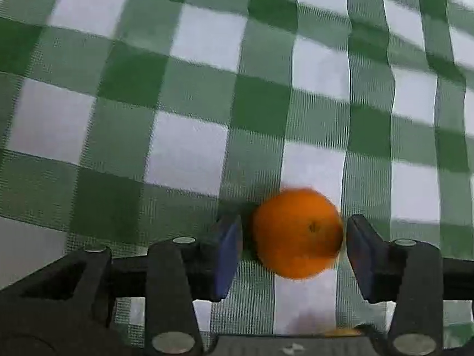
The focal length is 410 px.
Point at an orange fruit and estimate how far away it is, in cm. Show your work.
Position in the image: (296, 227)
Opposite edges: (287, 190), (308, 276)
Size in pixels = sqrt((308 - 287)^2 + (276 - 190)^2) = 89 px
True size: about 3.6 cm
Depth = focal length * true size / size in pixels = 410 * 3.6 / 89 = 16.6 cm
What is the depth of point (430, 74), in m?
0.253
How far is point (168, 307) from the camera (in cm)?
7.0
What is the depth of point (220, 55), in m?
0.194
